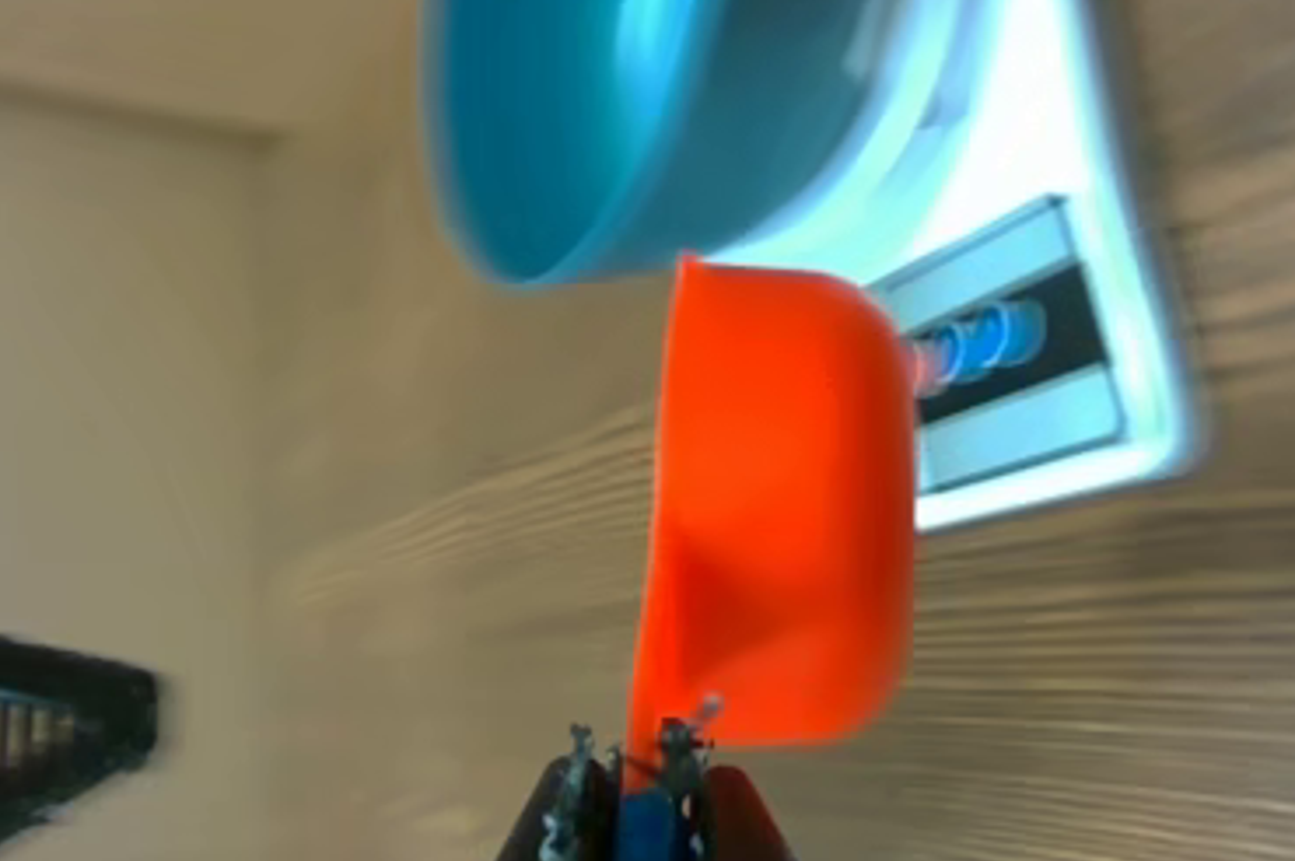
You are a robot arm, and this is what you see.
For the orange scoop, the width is 0.027 m.
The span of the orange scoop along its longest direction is 0.053 m.
